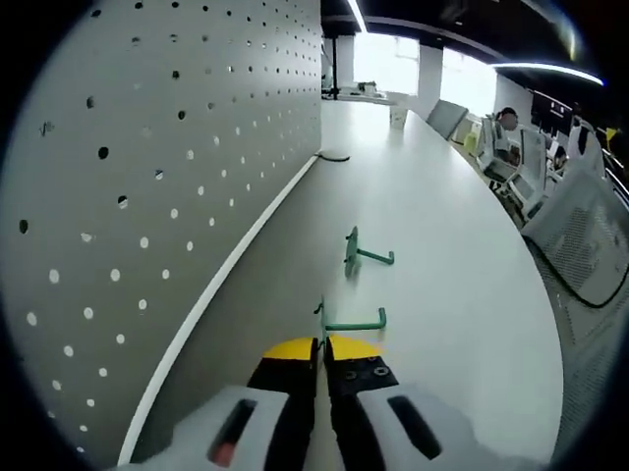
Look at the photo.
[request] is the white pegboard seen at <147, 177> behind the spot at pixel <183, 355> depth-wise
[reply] Nope.
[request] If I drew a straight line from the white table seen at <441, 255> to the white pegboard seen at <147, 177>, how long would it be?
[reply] I'd say 23.4 centimeters.
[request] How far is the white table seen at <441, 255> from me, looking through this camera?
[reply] Its depth is about 17.7 centimeters.
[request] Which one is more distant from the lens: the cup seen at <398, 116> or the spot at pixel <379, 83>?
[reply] The spot at pixel <379, 83> is further away.
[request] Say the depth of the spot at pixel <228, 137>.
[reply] The depth is 12.8 centimeters.
